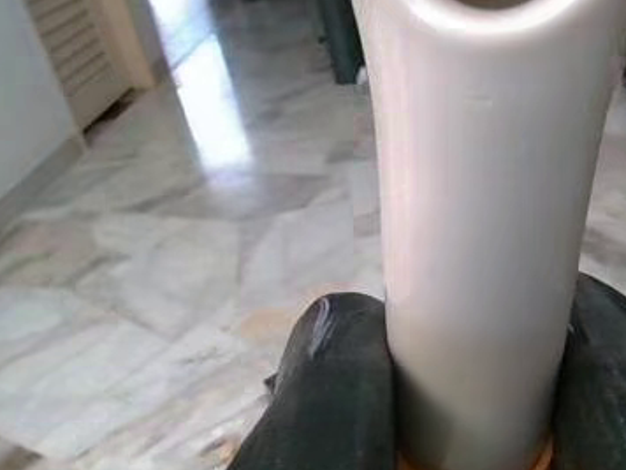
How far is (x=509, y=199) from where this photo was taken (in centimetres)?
6.3

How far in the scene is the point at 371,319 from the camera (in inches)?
3.25

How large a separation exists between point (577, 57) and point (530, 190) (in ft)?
0.040

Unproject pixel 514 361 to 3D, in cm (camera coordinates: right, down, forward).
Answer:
(2.1, 1.3, 7.2)

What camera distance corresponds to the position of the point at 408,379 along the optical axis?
0.078m

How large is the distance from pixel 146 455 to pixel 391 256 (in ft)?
4.120

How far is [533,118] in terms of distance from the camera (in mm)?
60

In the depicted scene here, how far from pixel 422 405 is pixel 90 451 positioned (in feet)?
4.306

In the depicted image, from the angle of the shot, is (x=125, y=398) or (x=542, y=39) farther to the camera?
(x=125, y=398)

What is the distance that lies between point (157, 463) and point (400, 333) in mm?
1224

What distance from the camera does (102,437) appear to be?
130.3cm

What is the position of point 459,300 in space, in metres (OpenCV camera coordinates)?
(0.014, 0.006, 0.069)

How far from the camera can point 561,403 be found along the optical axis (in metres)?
0.078

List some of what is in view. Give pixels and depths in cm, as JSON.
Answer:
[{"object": "broom handle", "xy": [489, 212], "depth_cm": 6.4}]

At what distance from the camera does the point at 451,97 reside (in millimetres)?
61

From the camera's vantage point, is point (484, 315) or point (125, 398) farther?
point (125, 398)

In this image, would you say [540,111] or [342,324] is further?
[342,324]

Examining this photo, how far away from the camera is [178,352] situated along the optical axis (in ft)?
4.812
